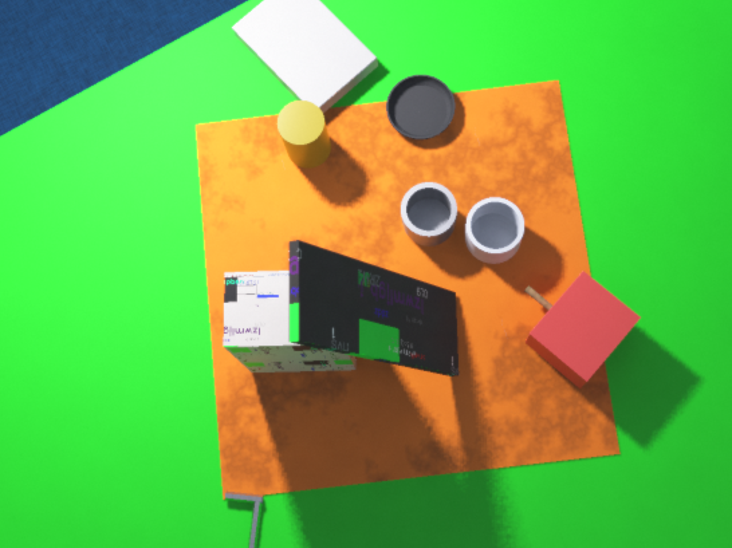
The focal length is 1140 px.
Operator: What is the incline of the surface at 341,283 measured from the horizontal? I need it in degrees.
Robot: 59°
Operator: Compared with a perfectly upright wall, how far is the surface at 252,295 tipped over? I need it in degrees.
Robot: 90°
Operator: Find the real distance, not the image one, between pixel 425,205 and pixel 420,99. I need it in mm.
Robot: 109 mm
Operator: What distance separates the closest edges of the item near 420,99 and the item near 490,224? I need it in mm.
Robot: 84 mm
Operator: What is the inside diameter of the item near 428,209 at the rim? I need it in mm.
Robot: 41 mm
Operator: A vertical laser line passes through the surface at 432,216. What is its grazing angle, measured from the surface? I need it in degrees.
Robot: 90°
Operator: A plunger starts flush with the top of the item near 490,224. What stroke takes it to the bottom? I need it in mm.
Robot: 38 mm
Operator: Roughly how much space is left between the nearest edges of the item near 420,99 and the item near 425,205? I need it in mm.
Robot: 53 mm
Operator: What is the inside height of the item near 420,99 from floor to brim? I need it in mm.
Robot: 10 mm
